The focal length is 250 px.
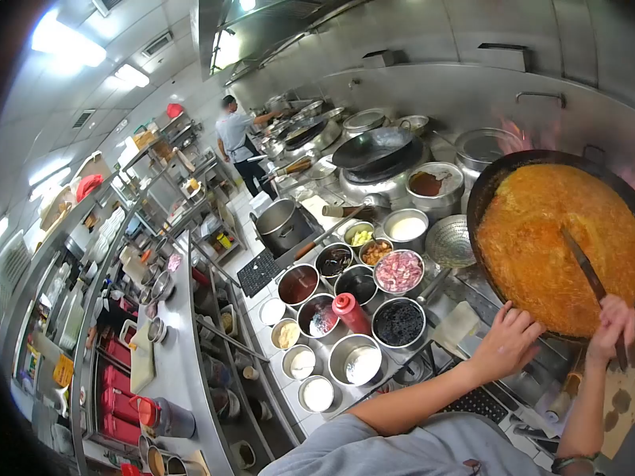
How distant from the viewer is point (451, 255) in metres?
0.80

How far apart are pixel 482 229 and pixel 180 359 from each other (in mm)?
1454

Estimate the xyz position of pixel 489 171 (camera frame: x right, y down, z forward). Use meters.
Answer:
(0.537, -0.216, 0.612)

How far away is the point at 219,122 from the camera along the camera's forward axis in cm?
299.1

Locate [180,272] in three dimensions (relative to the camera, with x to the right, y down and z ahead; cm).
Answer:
(-108.8, 25.8, 169.6)

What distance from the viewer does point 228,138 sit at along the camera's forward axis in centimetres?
308.9

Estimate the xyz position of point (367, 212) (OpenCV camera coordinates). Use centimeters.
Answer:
(24.7, -12.7, 119.5)

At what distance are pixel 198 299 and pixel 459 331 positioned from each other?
1856 mm

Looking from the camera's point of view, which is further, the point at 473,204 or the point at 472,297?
the point at 472,297

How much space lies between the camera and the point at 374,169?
119.6cm

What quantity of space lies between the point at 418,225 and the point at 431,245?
0.09m

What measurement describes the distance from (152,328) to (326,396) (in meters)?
1.27

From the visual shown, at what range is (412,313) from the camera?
65.6cm

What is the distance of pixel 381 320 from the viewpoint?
27.38 inches

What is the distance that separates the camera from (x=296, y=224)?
2.07 meters

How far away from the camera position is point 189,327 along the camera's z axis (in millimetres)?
1187

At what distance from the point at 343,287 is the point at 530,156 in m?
0.86

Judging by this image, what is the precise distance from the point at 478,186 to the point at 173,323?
1.71m

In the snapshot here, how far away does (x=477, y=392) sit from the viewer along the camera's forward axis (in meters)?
0.99
